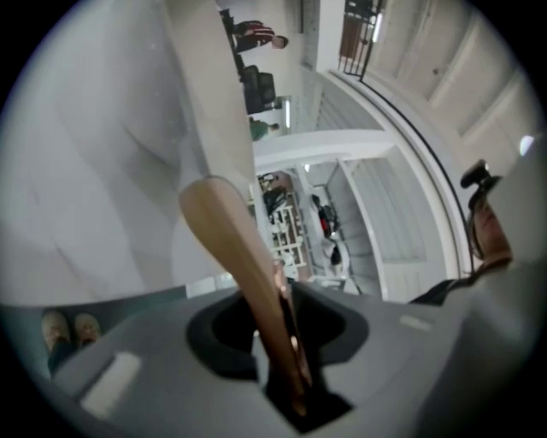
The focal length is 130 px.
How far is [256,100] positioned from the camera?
1.05 m

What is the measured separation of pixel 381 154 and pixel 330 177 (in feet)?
2.33

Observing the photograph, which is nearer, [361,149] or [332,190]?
[361,149]

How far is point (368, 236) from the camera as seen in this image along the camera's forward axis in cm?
89.3

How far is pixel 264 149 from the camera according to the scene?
1.04 m

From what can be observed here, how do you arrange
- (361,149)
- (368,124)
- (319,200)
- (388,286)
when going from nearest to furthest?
(319,200) → (361,149) → (368,124) → (388,286)

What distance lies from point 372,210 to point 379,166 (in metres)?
0.84

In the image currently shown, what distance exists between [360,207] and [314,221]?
0.42 metres

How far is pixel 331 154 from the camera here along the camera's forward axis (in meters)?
1.11

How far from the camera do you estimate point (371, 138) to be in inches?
40.33

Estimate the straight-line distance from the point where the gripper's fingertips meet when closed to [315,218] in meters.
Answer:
0.88

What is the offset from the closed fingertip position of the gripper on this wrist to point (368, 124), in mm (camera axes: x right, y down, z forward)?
(1319, -1405, 1226)

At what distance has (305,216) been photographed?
1.36m

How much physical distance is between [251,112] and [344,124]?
77.90 inches

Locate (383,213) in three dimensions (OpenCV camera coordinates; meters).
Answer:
(1.823, -0.107, 1.798)

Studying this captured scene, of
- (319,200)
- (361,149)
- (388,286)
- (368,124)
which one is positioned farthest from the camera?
(388,286)

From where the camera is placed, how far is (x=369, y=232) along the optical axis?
886 mm

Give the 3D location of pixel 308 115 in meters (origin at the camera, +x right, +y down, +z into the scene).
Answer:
(1.027, -3.232, 3.307)

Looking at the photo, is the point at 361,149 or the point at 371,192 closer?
the point at 361,149

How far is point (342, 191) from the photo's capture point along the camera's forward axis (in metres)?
1.21

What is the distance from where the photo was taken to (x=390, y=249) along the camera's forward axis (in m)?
1.74

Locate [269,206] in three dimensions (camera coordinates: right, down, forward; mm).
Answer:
(-62, -153, 1484)

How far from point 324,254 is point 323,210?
0.34 meters

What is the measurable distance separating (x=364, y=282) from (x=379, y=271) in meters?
0.35

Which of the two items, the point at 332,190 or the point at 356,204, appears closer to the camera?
the point at 356,204

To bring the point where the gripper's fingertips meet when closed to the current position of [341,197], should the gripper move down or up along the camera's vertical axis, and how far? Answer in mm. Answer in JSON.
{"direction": "up", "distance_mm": 292}
